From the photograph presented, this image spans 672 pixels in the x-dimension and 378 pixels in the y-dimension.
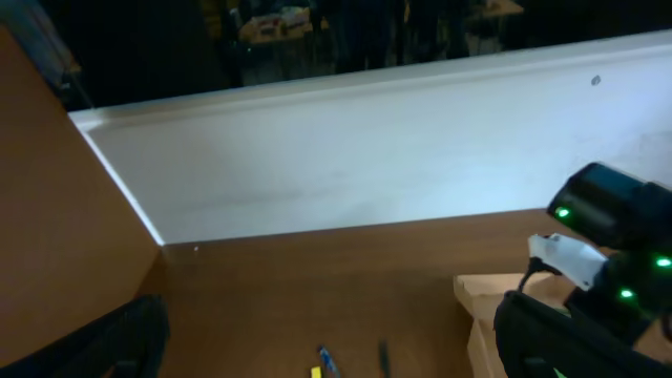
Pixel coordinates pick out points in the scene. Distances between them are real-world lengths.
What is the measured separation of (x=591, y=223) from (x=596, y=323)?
0.120 meters

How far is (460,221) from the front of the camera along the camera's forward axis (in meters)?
0.868

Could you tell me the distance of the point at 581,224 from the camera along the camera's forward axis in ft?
1.084

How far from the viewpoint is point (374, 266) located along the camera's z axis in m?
0.792

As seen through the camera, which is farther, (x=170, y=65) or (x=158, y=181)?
(x=158, y=181)

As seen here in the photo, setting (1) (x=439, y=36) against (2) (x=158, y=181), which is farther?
(2) (x=158, y=181)

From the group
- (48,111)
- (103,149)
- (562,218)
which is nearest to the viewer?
(562,218)

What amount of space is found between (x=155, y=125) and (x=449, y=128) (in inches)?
24.67

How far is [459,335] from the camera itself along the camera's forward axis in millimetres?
638

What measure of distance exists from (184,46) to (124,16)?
118 mm

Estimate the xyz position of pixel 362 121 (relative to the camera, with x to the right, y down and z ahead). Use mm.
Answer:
(53, -143, 718)

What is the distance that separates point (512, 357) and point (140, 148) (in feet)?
2.746

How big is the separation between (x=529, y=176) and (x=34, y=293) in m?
1.020

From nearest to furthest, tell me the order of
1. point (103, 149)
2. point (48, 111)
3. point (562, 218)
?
1. point (562, 218)
2. point (48, 111)
3. point (103, 149)

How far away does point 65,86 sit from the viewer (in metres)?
0.712

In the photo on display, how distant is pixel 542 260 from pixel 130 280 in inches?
33.37

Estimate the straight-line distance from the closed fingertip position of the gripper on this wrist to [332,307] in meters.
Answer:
0.663

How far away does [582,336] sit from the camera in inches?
2.60

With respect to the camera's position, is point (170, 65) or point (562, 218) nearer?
point (562, 218)

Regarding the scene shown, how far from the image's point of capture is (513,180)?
2.662 feet

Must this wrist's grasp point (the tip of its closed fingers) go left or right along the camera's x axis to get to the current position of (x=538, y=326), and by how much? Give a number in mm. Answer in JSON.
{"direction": "right", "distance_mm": 46}

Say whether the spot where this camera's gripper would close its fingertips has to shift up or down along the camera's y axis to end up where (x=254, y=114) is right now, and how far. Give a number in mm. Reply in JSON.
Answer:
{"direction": "up", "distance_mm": 188}

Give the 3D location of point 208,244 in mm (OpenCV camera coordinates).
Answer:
(-350, 148, 922)

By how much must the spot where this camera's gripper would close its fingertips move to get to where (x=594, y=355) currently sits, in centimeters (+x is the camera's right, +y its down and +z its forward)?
(4.7, -0.4, -3.4)

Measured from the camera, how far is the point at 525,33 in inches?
26.42

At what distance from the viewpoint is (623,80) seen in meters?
0.663

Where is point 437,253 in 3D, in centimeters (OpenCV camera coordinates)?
(23.3, 15.0, 79.6)
